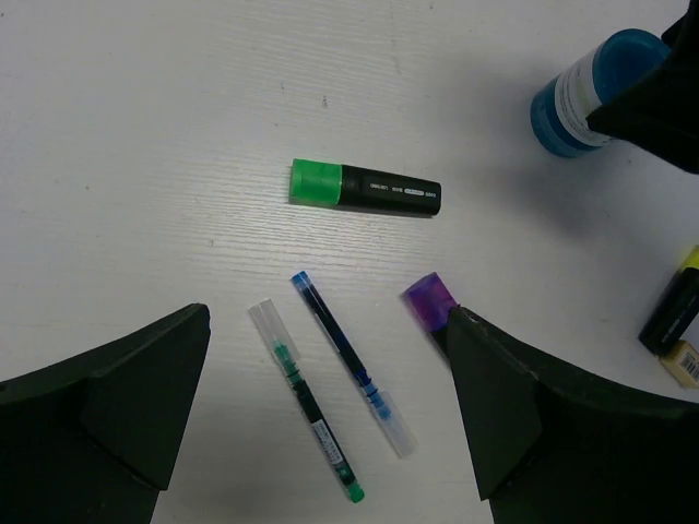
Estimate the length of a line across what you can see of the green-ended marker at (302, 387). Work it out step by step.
True span ≈ 14.1 cm
Edge pixels: (258, 304), (362, 499)
Apparent span = sqrt((362 - 258)^2 + (499 - 304)^2) = 221 px
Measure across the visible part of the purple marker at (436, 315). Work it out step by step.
True span ≈ 2.7 cm
Edge pixels: (422, 326), (456, 303)
Apparent span = sqrt((456 - 422)^2 + (326 - 303)^2) = 41 px
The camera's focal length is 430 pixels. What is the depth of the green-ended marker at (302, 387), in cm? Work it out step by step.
Depth = focal length * true span / apparent span = 430 * 14.1 / 221 = 27.4 cm
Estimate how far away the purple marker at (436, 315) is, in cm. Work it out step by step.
Depth = focal length * true span / apparent span = 430 * 2.7 / 41 = 28.3 cm
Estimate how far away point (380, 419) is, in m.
0.285
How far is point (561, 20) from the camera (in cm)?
35.0
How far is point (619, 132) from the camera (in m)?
0.261
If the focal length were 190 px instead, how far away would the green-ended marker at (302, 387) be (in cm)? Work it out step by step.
Depth = focal length * true span / apparent span = 190 * 14.1 / 221 = 12.1 cm
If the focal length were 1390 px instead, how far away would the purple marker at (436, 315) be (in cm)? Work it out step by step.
Depth = focal length * true span / apparent span = 1390 * 2.7 / 41 = 91.5 cm
